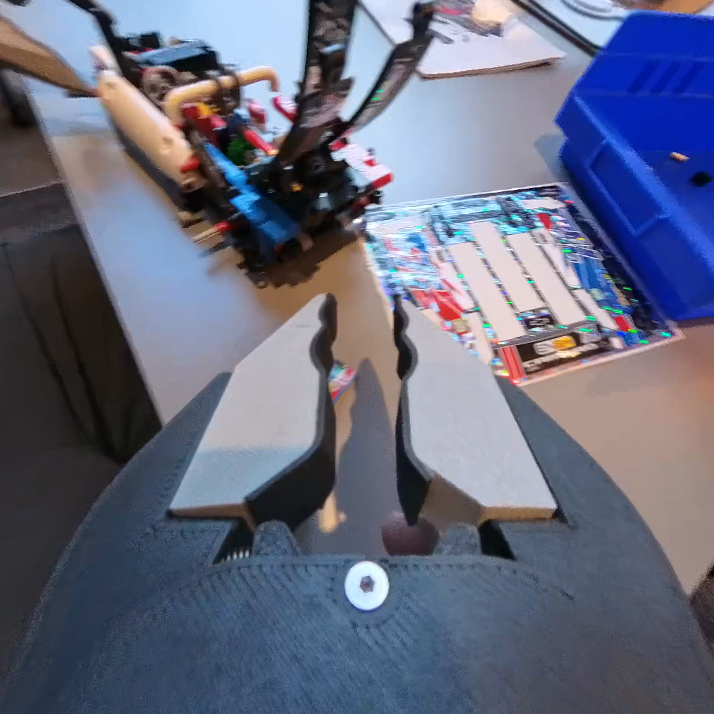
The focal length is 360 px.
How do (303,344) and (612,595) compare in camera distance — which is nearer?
(612,595)

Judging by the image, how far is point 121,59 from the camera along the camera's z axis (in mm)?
218

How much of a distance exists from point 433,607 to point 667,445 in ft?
0.780

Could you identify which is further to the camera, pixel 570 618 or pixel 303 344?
pixel 303 344

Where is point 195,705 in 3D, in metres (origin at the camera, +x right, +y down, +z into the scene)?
(-0.018, 0.038, 0.042)

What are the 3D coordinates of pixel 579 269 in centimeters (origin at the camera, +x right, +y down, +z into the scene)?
(16.7, -6.7, 26.4)

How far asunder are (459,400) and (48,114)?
1.217 feet

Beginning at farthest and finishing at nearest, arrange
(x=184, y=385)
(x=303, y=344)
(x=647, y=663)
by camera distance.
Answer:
1. (x=184, y=385)
2. (x=303, y=344)
3. (x=647, y=663)

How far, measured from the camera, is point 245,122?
22.8cm

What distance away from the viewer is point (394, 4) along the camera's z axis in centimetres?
40.9

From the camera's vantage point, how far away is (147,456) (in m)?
0.074

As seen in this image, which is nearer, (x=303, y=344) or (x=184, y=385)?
(x=303, y=344)

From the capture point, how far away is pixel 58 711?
0.042 meters

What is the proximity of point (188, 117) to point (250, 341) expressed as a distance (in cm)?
14.1

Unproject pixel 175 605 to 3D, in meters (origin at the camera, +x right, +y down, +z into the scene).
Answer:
(-0.024, 0.032, 0.050)

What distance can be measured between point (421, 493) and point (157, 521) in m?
0.047

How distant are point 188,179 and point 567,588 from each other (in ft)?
0.815

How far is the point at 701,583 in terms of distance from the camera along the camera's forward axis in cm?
80.3

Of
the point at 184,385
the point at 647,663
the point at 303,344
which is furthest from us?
the point at 184,385

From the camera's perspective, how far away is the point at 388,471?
0.188 m

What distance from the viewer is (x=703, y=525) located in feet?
0.637

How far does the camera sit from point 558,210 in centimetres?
29.0

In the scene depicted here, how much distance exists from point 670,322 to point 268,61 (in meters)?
0.413
